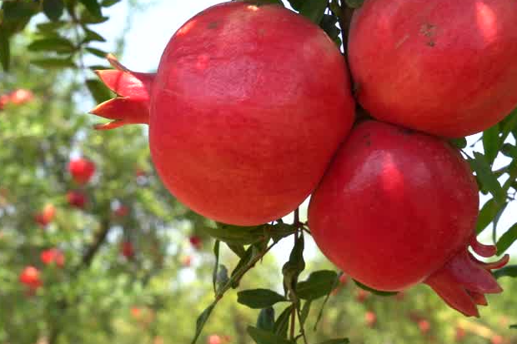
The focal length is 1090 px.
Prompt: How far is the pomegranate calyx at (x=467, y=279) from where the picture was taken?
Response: 44.9 centimetres.

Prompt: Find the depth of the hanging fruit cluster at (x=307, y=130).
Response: 41.0 centimetres.

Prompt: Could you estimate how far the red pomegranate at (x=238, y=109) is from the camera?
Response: 40.3 centimetres.

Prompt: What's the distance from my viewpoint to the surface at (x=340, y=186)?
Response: 42.6 centimetres.

